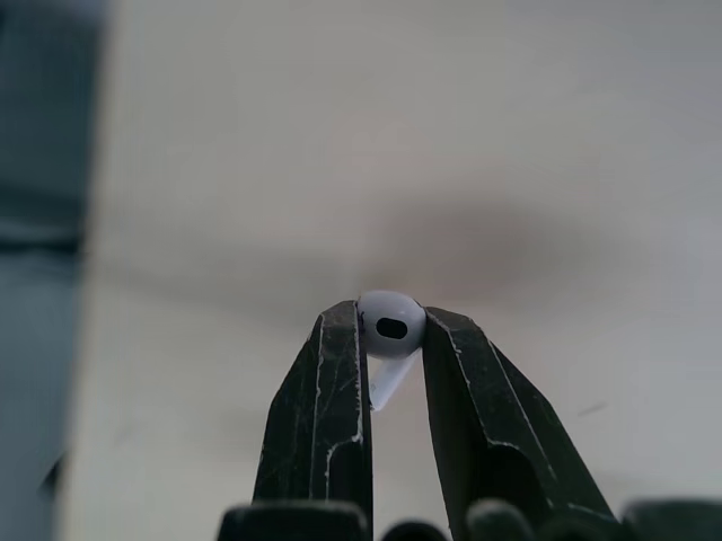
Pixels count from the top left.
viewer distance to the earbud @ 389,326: 9 centimetres
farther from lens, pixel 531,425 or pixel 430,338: pixel 430,338
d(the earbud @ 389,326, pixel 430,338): 1 centimetre
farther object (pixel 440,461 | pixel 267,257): pixel 267,257
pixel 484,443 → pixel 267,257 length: 7 centimetres
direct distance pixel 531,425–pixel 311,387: 3 centimetres
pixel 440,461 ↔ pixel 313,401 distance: 3 centimetres
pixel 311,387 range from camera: 7 centimetres
